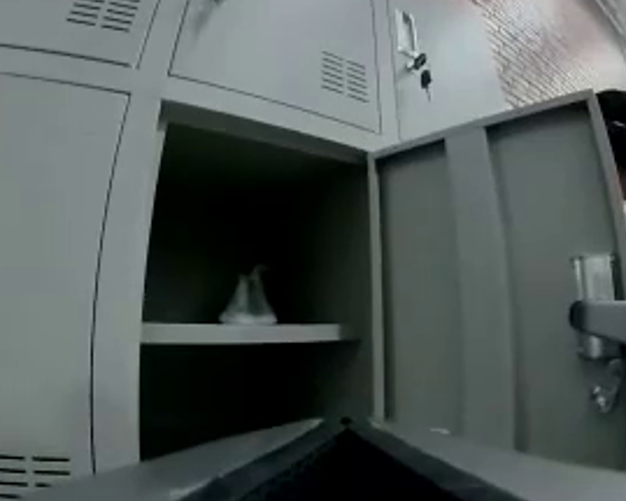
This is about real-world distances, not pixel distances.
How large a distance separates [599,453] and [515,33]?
2.343m

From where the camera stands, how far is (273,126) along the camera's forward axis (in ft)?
1.203

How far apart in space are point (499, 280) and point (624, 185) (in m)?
0.436

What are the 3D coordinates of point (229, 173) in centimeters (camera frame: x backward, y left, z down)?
(-46.0, 11.2, -10.3)

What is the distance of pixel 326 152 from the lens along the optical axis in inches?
16.10

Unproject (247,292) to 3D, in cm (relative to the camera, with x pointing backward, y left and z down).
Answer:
(-53.0, 10.0, 6.4)

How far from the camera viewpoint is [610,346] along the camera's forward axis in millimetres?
216

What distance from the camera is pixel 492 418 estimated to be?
279mm

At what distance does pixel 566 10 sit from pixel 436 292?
4.073 metres

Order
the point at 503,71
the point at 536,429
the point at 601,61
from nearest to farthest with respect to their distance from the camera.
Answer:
the point at 536,429 → the point at 503,71 → the point at 601,61

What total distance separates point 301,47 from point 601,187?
1.194ft

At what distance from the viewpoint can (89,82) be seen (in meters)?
0.283

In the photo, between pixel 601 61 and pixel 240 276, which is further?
pixel 601 61

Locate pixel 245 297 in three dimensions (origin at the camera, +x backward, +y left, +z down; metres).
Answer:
(-0.523, 0.102, 0.070)

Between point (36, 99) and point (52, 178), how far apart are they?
79mm

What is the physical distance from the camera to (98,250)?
0.878 ft

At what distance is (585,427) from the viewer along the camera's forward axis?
0.221 metres

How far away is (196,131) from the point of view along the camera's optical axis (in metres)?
0.356

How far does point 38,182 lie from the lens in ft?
0.827

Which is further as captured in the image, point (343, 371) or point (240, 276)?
point (240, 276)

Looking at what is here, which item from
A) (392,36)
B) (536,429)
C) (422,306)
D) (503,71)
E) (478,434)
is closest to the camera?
(536,429)

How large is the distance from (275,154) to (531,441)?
1.314 feet

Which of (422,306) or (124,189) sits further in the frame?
(422,306)
